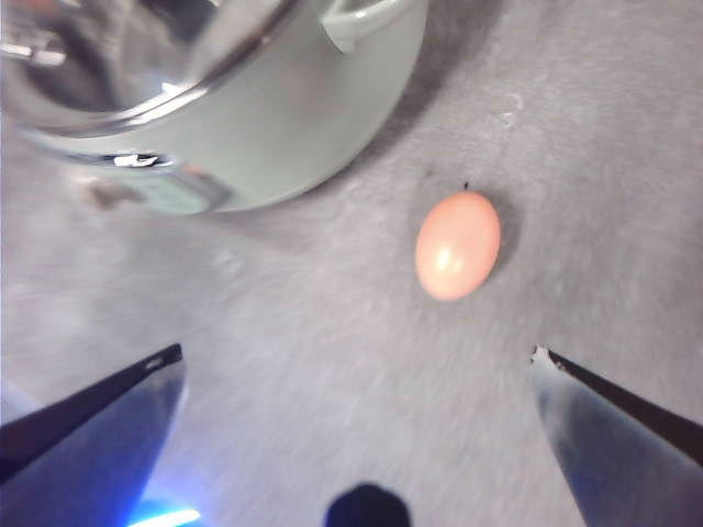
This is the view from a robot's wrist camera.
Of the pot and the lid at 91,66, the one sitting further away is the lid.
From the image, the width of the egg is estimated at 4.3 cm.
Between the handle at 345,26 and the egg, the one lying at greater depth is the egg.
